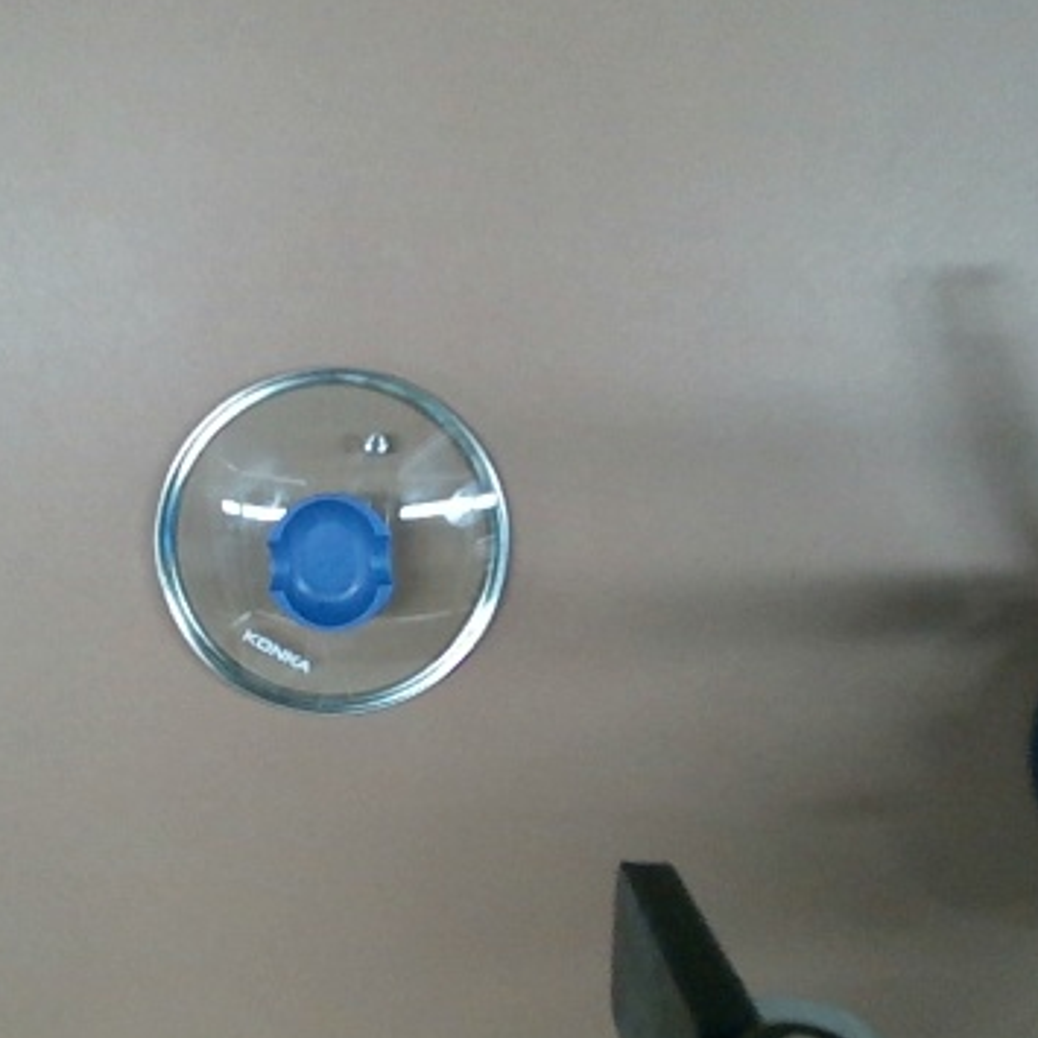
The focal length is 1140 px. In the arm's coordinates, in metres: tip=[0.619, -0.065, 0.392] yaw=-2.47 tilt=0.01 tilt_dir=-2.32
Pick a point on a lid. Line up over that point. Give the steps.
Lid: at (337, 542)
Spot straight below the gripper: (321, 572)
Offset right in the picture: about 0.008 m
Offset up in the picture: about 0.013 m
Picture right, in the arm's axes = (cos(yaw), sin(yaw)) = (cos(-2.47), sin(-2.47)) = (-0.783, -0.622)
Picture up, in the arm's axes = (-sin(yaw), cos(yaw)) = (0.622, -0.783)
Move = offset right * picture right + offset up * picture up = 0.008 * (-0.783, -0.622) + 0.013 * (0.622, -0.783) = (0.002, -0.015) m
Goal = tip + move = (0.619, -0.065) + (0.002, -0.015) = (0.621, -0.080) m
Distance to move = sqrt(0.002^2 + (-0.015)^2) = 0.015 m
Lined up before moving (within 0.02 m)? 0.015 < 0.02, so yes
